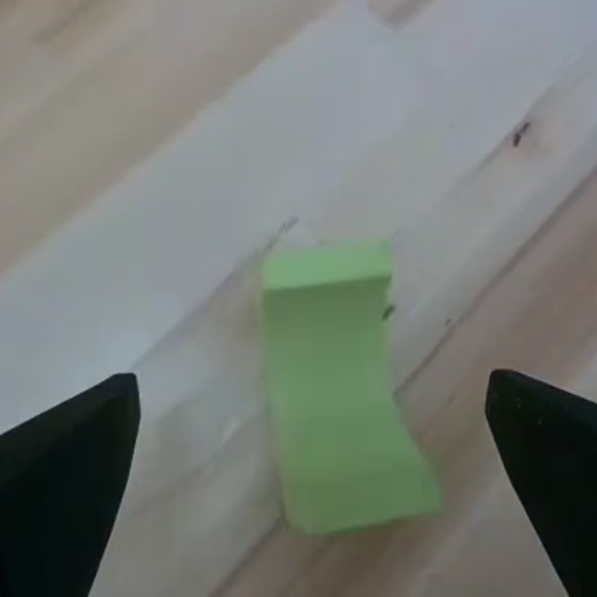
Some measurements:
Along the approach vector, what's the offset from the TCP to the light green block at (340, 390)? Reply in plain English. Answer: The forward offset of the light green block at (340, 390) from the gripper's fingertips along the approach axis is 1.7 centimetres.
